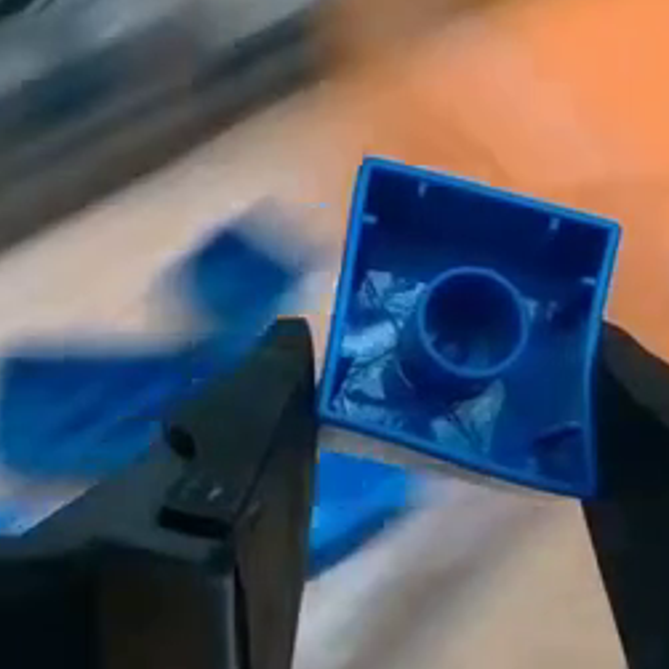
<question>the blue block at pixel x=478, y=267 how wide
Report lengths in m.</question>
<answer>0.03 m</answer>
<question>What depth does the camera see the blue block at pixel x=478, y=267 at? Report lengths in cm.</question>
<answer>10 cm</answer>
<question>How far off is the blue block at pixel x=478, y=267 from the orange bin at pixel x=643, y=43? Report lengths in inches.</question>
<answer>12 in</answer>
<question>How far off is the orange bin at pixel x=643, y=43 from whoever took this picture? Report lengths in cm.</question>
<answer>37 cm</answer>
